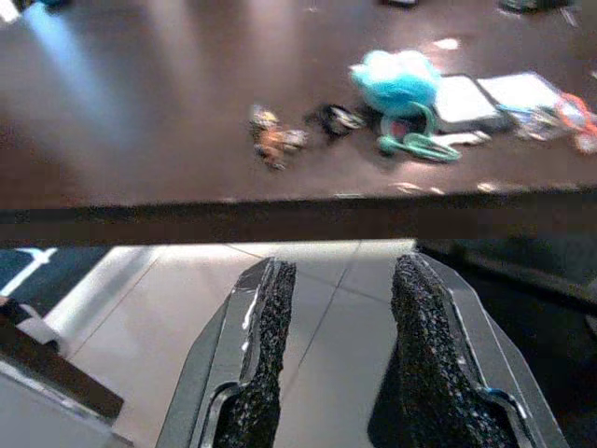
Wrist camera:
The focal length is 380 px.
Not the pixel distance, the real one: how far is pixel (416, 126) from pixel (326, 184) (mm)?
Just about 82 mm.
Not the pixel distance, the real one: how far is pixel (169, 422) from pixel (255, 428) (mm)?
Just about 15 mm.
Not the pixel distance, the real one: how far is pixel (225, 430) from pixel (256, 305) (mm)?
Just about 25 mm.
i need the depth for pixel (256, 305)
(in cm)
Around 8.2 cm.
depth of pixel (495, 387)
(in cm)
6.4 cm, roughly.
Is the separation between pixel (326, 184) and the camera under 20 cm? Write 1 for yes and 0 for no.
0
